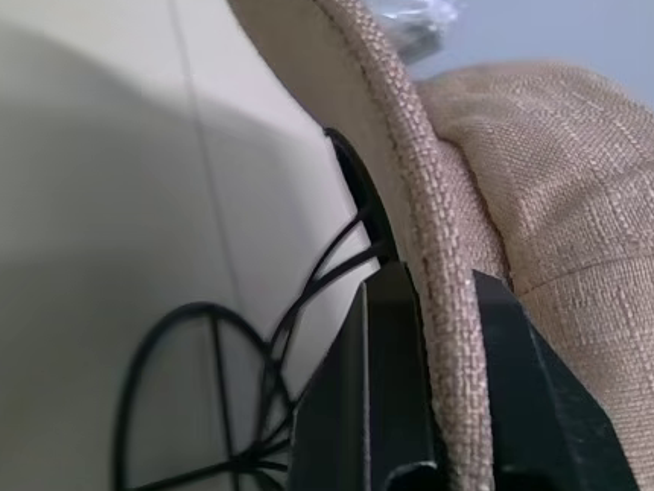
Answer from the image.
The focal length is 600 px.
Tell me the depth offset from the point at [104, 471] to the point at [178, 41]. [m] Digits only.
Answer: 0.142
Estimate how far from the lens the point at [493, 330] is. [m] Digits only.
Answer: 0.068
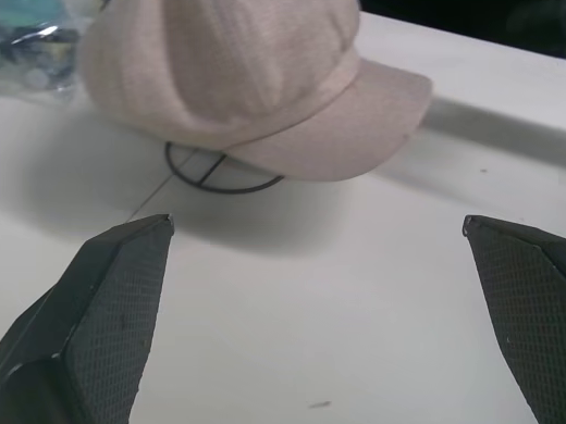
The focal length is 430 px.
Estimate how far from the lens the point at [336, 96] is. [m] Digits only.
Answer: 0.272
